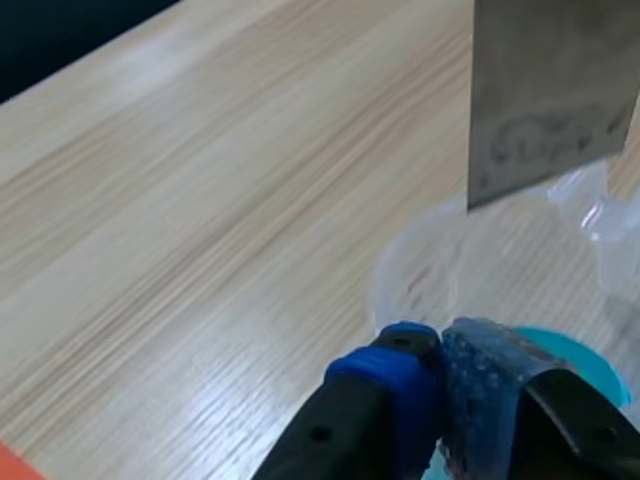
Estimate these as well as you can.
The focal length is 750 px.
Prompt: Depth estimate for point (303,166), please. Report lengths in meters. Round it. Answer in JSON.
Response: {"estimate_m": 0.41}

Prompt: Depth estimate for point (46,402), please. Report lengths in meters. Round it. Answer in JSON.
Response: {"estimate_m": 0.31}

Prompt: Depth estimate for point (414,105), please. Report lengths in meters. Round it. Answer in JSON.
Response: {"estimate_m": 0.44}

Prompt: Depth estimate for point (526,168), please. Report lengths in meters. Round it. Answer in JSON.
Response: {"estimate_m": 0.16}

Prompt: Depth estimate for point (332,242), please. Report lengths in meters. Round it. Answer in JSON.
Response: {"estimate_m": 0.36}

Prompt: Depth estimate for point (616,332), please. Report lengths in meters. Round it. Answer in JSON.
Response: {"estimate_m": 0.25}

